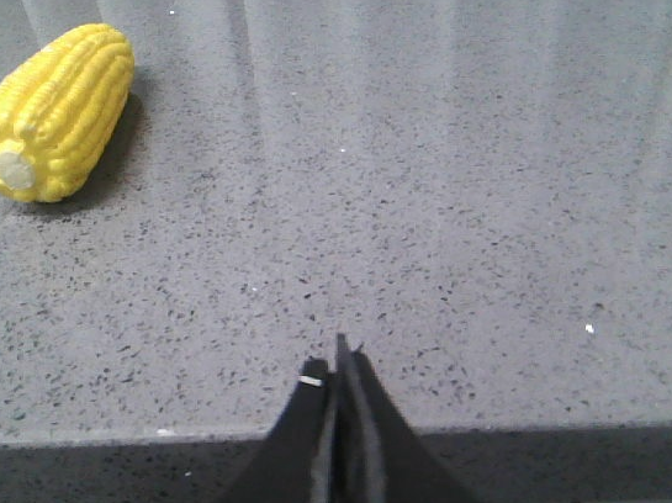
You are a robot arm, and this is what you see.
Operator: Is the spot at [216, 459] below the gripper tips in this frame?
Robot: yes
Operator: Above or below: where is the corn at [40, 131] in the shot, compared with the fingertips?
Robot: above
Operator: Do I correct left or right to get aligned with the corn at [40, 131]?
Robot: left
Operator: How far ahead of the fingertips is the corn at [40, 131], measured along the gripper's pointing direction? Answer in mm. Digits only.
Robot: 145
